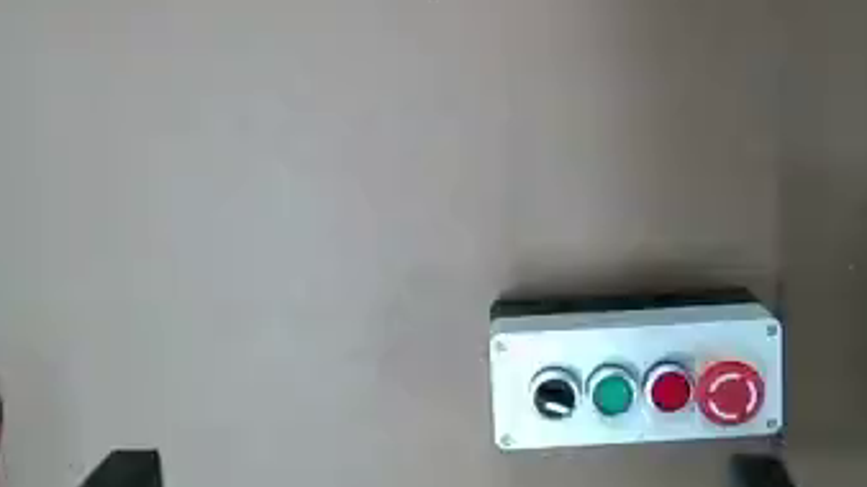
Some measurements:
1. Estimate depth: the grey control box.
Roughly 577 millimeters from the viewpoint.
2. How long is it, the grey control box?
I'd guess 170 millimeters.
